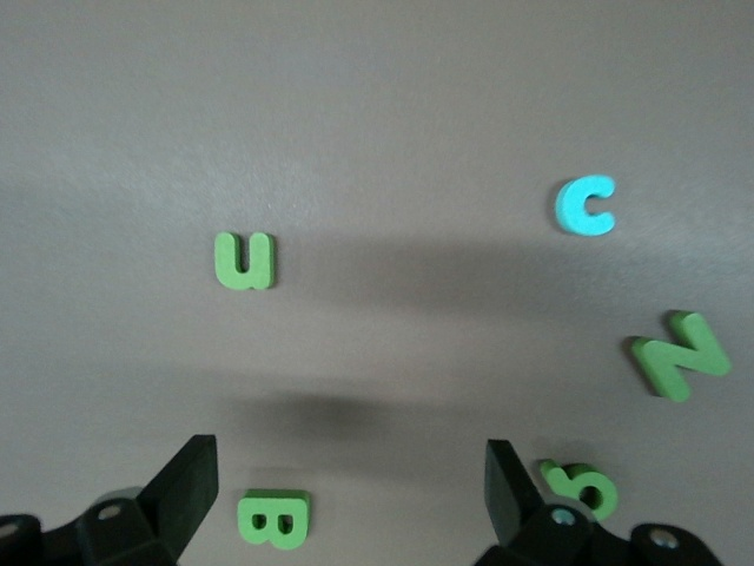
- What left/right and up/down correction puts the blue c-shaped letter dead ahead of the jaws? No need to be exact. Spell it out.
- Right by four inches and up by three inches
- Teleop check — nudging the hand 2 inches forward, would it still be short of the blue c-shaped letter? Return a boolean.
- False
